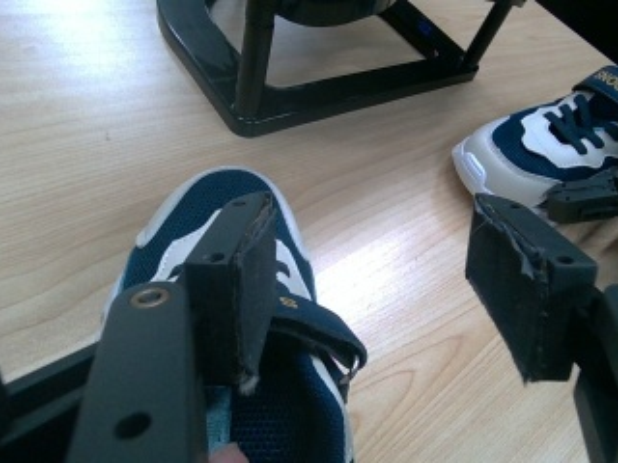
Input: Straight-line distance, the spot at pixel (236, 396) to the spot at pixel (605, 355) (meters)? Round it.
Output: 0.10 m
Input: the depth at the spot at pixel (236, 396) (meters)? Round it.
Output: 0.13 m
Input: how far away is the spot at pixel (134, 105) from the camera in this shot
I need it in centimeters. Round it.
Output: 28 cm
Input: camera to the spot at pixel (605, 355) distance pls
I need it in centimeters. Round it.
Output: 7 cm
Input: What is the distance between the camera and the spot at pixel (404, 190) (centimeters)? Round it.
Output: 29 cm
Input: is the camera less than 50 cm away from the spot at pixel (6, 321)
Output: Yes
